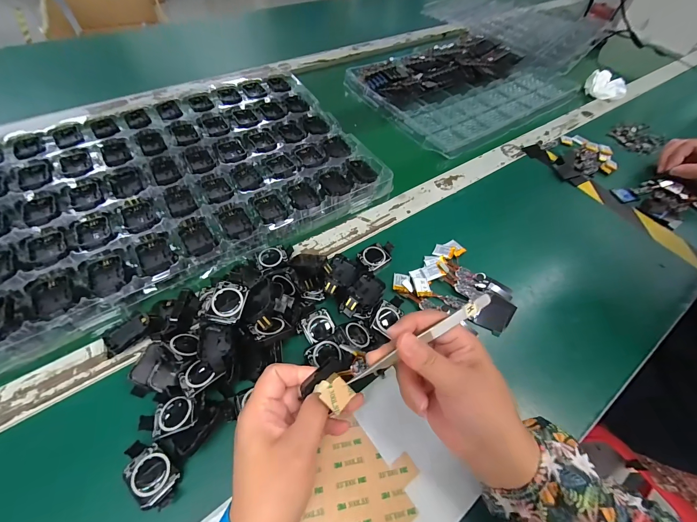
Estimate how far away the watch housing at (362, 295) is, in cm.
33.0
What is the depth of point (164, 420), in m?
0.254
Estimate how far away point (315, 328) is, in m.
0.305
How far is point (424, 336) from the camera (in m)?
0.229
